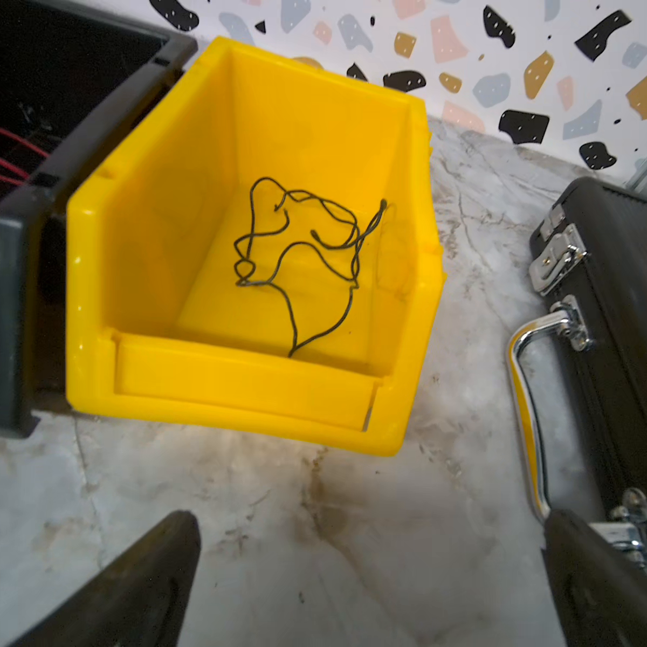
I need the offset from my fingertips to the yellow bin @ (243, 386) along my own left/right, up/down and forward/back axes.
Travel 0.047 m left, 0.010 m up and 0.044 m forward.
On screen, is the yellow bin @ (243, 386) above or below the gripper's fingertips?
In the picture, the yellow bin @ (243, 386) is above the gripper's fingertips.
